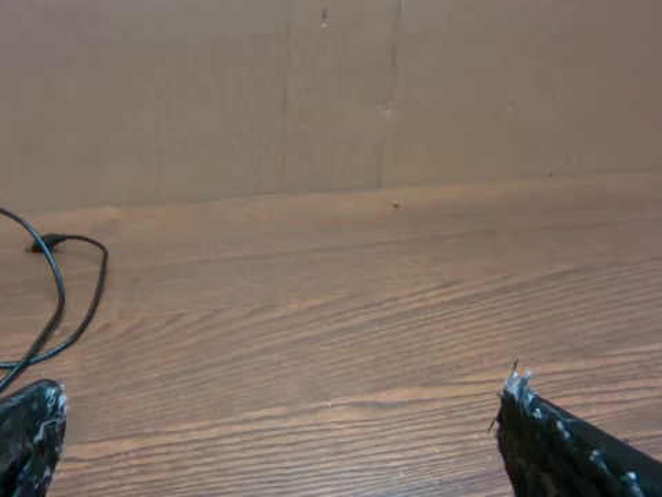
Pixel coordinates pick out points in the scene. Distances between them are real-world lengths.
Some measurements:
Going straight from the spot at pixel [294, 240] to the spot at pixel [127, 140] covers 10 inches.
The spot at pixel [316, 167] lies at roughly 25 inches from the camera.
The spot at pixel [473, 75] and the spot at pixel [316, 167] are 10 inches apart.
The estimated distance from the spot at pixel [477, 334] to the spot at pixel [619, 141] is 23 inches.
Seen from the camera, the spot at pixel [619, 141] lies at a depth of 31 inches.
